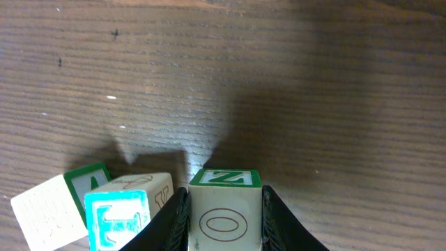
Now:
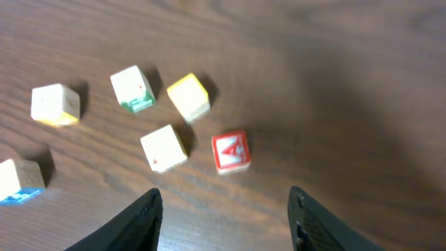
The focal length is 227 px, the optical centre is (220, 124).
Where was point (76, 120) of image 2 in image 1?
out of view
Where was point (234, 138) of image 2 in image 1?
out of view
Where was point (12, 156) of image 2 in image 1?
out of view
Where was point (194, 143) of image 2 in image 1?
out of view
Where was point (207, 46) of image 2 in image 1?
out of view
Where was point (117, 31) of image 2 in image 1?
out of view
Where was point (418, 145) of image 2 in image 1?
out of view
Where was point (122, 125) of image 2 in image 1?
out of view
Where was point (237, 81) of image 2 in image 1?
out of view
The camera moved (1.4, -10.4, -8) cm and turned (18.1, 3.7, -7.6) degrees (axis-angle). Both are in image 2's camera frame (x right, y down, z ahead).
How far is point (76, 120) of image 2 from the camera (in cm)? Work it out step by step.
Same point in image 1: out of view, so can't triangulate
Estimated depth ≈ 24.0 cm
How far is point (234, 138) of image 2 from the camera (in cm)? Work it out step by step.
Same point in image 1: out of view, so can't triangulate
Estimated depth ≈ 20.0 cm
